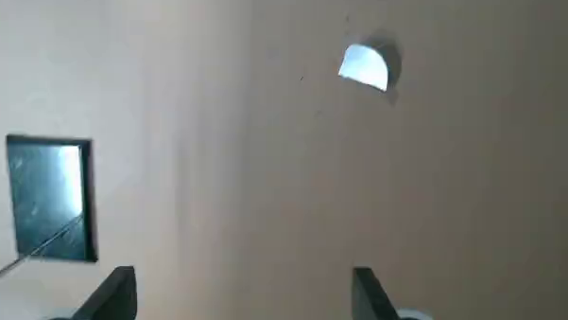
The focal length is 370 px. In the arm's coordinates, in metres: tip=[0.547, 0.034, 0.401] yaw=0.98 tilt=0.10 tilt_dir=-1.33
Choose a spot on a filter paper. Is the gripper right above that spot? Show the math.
Filter paper: at (365, 66)
Where the gripper would land: (279, 128)
Offset right in the image ≈ 0.119 m
Offset up in the image ≈ 0.088 m
Image right, in the arm's axes = (cos(yaw), sin(yaw)) = (cos(0.98), sin(0.98)) = (0.557, 0.830)
Image up, in the arm's axes = (-sin(yaw), cos(yaw)) = (-0.830, 0.557)
Move = offset right * image right + offset up * image up = 0.119 * (0.557, 0.830) + 0.088 * (-0.830, 0.557) = (-0.007, 0.148) m
Goal = tip + move = (0.547, 0.034) + (-0.007, 0.148) = (0.540, 0.182) m
Distance to move = sqrt((-0.007)^2 + 0.148^2) = 0.148 m
Lined up (within 0.02 m)? 0.148 >= 0.02, so no
